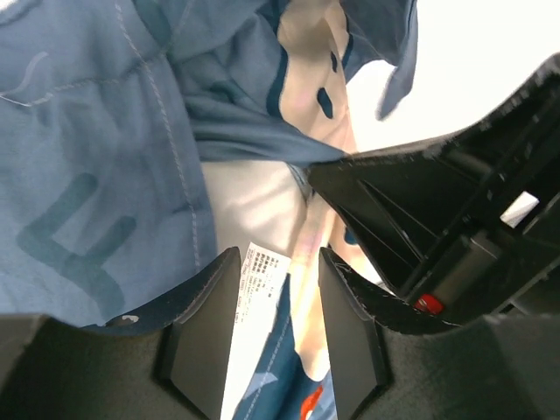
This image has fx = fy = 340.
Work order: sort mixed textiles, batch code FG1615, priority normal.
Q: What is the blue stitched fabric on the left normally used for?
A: It looks like denim, which is normally used to make clothes such as jeans and jackets.
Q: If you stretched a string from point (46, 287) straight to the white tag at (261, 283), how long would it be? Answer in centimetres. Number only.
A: 9.8
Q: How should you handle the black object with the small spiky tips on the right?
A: Grip it gently on a smooth black part and keep clear of the spiky tips, which could snag on the cloth.
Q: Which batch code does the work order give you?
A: FG1615
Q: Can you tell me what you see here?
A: Your two dark gripper fingers are on either side of a white strip with small print, among blue and patterned fabrics, with a black object with spiky tips on the right.
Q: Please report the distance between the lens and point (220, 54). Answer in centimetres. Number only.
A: 15.4
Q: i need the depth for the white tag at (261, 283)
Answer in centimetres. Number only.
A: 18.2
